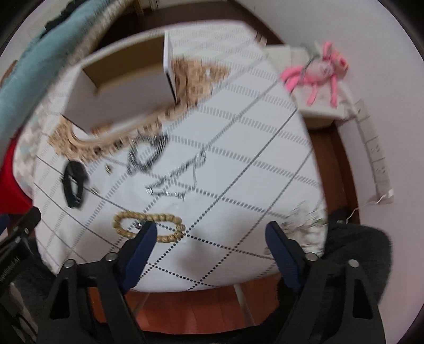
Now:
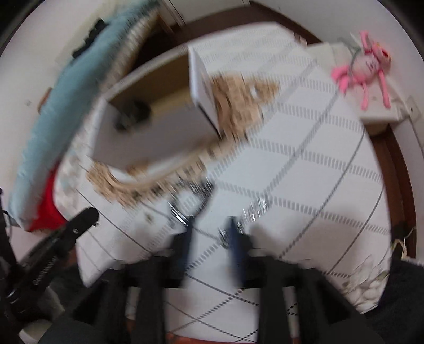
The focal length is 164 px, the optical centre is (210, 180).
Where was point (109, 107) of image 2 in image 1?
[82, 74]
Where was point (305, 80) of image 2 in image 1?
[252, 69]
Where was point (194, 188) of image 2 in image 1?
[151, 140]
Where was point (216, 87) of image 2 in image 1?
[178, 67]
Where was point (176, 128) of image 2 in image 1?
[144, 90]
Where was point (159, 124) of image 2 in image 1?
[133, 84]
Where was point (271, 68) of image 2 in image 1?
[226, 57]
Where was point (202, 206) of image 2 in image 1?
[156, 154]
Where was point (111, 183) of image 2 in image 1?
[73, 143]
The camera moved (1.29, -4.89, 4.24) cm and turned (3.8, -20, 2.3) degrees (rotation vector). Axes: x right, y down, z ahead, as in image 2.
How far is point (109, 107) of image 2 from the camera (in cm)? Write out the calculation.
Same point in image 1: (82, 74)
Lens distortion: too large to triangulate
Depth by eye ~ 23.2 cm
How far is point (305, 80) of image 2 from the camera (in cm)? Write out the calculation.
Same point in image 1: (252, 69)
Lens distortion: too large to triangulate
Depth by eye ~ 17.5 cm
